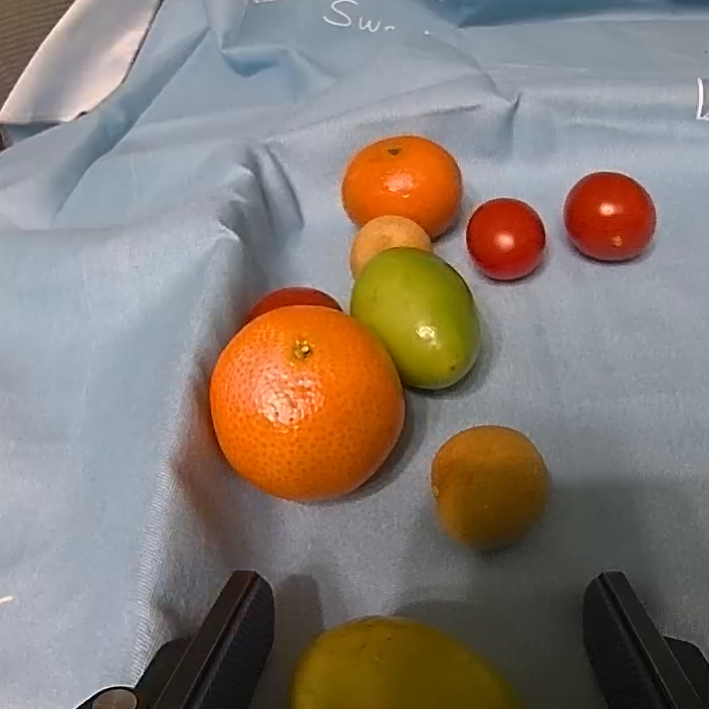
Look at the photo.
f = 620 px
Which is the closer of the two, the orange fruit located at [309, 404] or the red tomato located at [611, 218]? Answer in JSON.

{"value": "orange fruit"}

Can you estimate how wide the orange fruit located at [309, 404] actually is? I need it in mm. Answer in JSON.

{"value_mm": 41}

